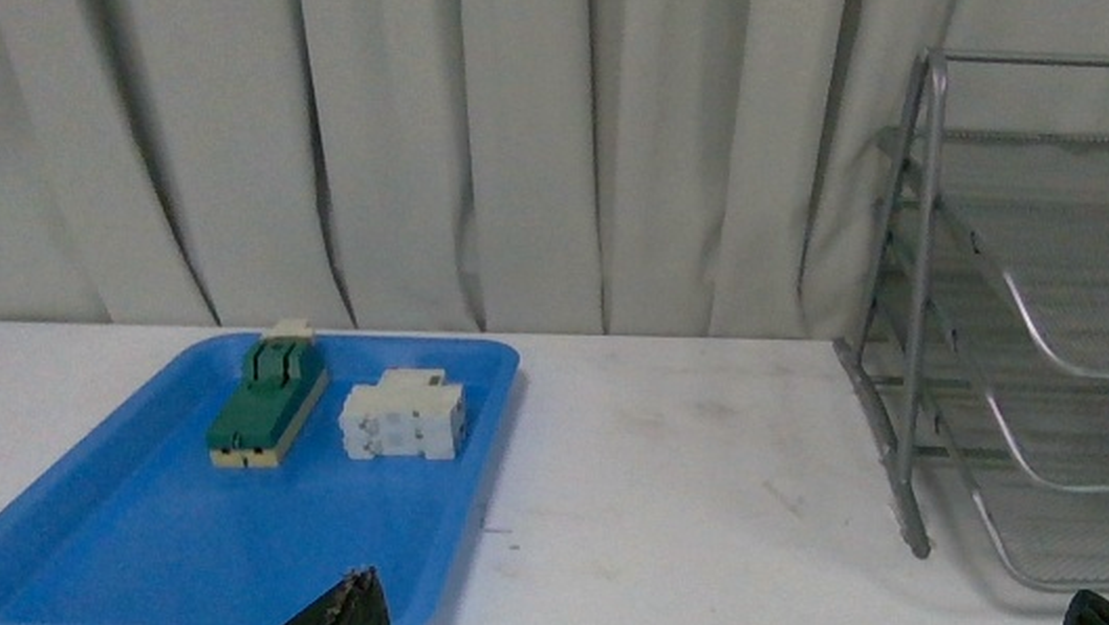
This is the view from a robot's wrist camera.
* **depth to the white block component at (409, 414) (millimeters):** 568
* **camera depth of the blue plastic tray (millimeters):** 506
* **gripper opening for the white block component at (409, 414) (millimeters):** 81
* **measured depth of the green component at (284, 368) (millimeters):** 615
